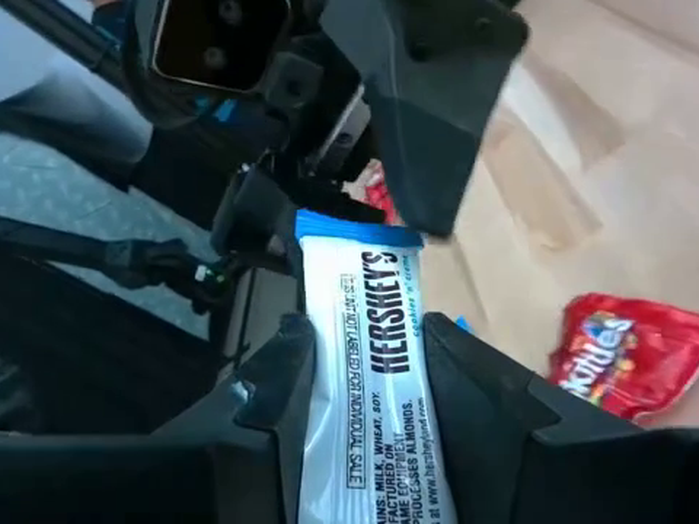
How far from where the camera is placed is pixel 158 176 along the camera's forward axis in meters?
3.141

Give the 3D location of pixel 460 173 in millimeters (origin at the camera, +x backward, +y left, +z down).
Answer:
(-117, -27, -22)

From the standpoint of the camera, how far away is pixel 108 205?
2.756 m

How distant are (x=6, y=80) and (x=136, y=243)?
2.322 meters

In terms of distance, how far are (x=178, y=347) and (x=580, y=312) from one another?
2553 mm

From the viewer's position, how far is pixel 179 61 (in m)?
0.170

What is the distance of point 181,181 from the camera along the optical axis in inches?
128.33

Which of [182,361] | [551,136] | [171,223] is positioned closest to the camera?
[551,136]

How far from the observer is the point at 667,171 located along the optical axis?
0.860 feet

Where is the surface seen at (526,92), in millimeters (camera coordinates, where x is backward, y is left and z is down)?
(-403, -148, -143)

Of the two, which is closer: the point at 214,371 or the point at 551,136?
the point at 551,136

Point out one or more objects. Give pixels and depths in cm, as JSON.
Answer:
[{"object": "blue-and-white candy bar", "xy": [372, 366], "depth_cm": 9.6}]

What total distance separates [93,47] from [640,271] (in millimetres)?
556

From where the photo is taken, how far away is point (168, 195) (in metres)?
3.131

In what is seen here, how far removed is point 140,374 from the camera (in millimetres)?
2344

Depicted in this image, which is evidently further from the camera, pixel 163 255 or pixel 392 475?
pixel 163 255

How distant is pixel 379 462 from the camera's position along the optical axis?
0.287ft

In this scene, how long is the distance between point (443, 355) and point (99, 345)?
2533mm
